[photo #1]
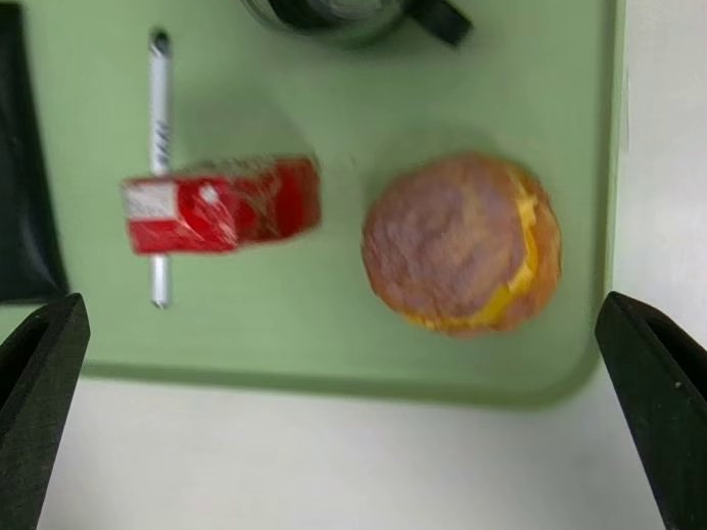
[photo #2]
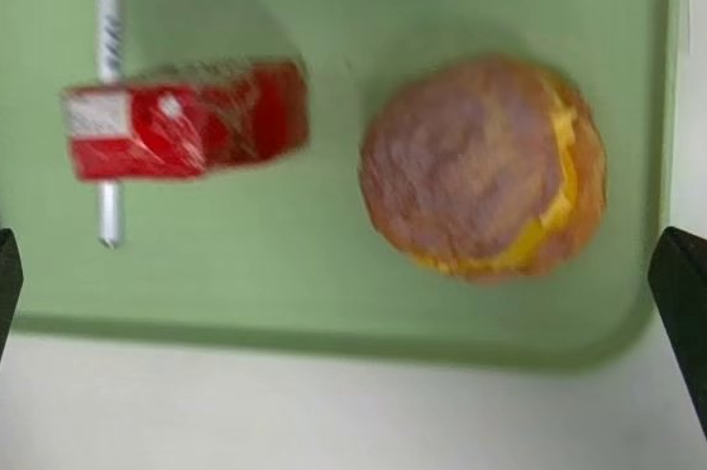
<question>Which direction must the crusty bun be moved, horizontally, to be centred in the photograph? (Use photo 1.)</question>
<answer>left</answer>
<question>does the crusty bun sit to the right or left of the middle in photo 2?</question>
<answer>right</answer>
